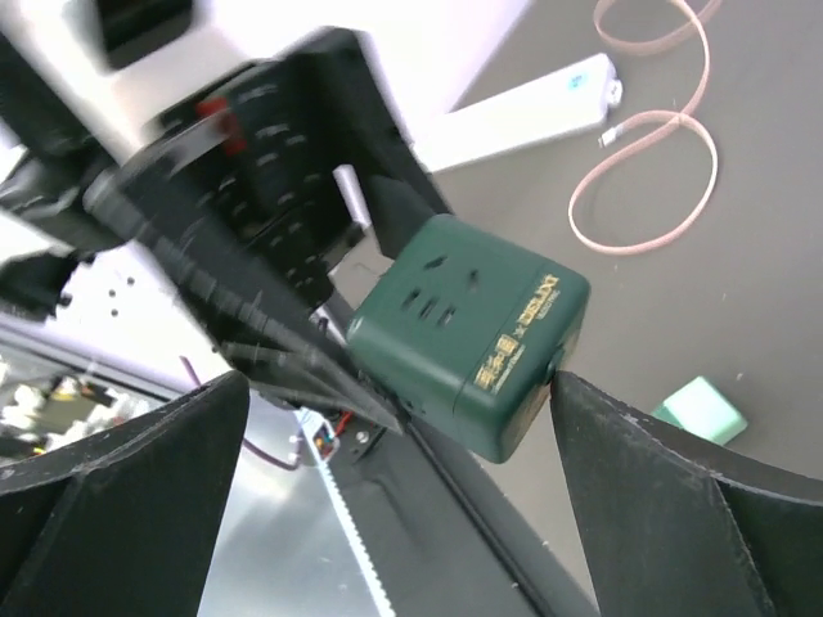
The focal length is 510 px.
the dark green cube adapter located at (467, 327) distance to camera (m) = 0.145
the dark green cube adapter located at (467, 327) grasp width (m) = 0.059
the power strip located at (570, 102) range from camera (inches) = 22.6
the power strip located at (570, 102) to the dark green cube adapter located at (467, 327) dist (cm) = 52.2
